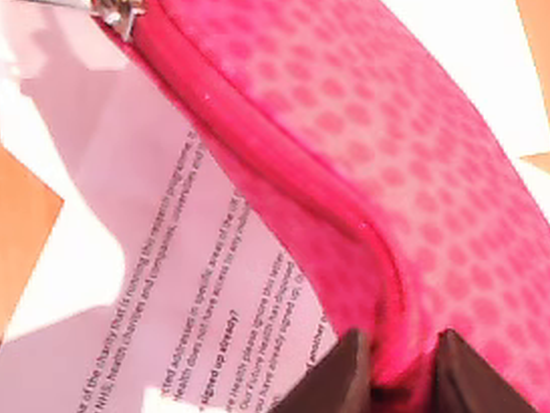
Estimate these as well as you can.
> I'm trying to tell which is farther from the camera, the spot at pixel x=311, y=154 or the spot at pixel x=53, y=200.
the spot at pixel x=53, y=200
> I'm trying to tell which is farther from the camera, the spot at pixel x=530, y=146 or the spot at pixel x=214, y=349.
the spot at pixel x=530, y=146
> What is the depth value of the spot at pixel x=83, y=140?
29.9 cm
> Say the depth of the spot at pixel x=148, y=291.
29.4 cm
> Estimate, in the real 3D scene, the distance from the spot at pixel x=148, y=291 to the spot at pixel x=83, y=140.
5.2 cm
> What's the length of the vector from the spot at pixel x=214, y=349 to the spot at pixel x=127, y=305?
3.1 cm
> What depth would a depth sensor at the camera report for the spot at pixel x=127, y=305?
29.1 cm
